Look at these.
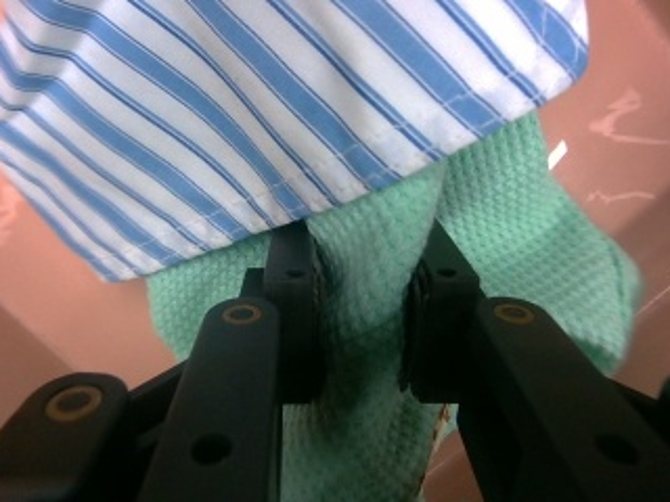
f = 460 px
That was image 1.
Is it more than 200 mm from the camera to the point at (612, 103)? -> no
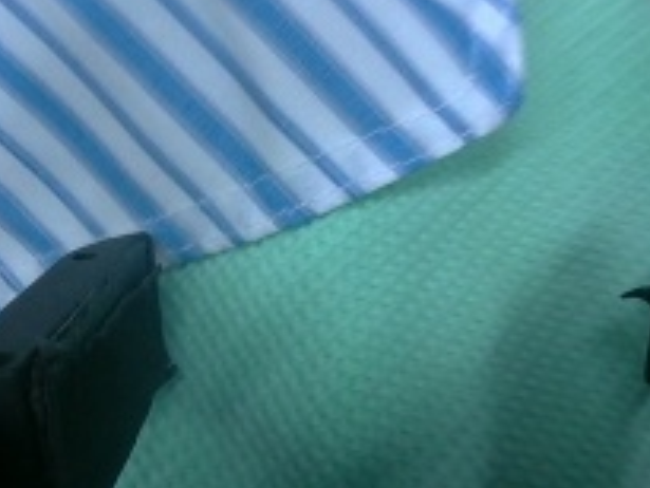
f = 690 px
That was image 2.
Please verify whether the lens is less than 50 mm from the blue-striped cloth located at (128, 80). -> no
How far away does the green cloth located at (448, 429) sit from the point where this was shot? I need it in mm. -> 88 mm
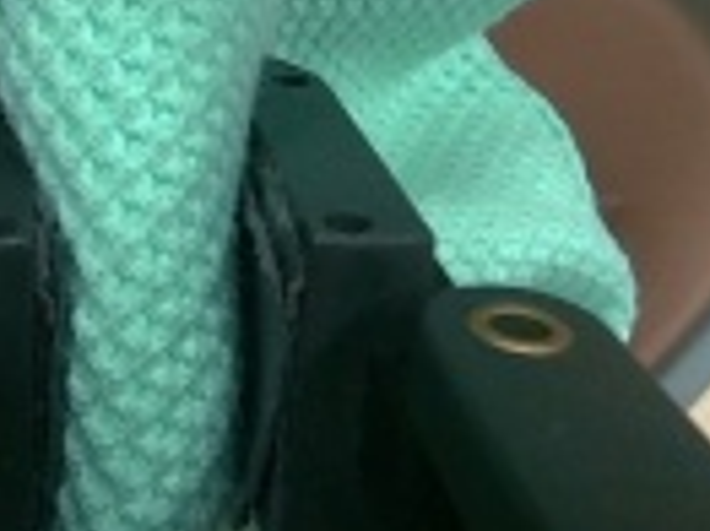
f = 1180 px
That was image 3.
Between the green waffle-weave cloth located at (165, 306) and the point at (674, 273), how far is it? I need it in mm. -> 111 mm
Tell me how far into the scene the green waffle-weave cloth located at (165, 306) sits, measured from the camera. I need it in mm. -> 85 mm
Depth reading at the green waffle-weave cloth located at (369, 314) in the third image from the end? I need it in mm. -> 85 mm
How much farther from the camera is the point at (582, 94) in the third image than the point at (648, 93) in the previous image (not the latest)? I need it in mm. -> 102 mm
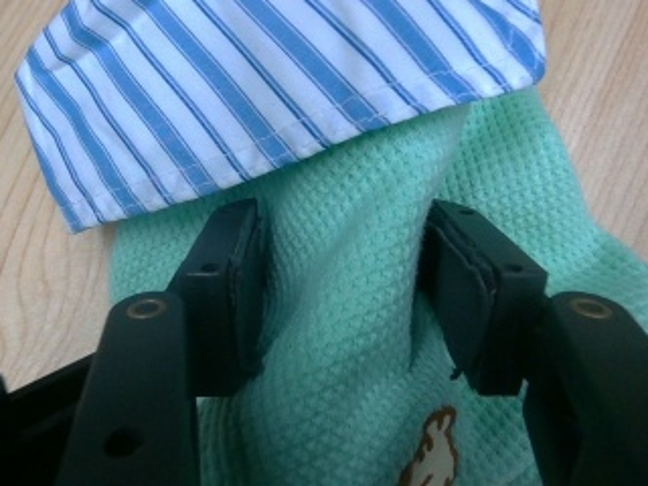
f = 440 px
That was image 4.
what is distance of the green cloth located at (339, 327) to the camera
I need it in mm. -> 80 mm
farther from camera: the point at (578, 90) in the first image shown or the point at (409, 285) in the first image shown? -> the point at (578, 90) in the first image shown
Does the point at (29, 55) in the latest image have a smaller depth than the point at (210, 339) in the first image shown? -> no
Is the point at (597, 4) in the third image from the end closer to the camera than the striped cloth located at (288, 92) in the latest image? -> no
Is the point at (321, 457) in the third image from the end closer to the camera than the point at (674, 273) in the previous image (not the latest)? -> yes
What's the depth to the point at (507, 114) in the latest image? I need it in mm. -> 105 mm
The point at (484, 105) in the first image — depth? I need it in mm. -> 74 mm
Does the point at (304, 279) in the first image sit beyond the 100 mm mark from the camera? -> no
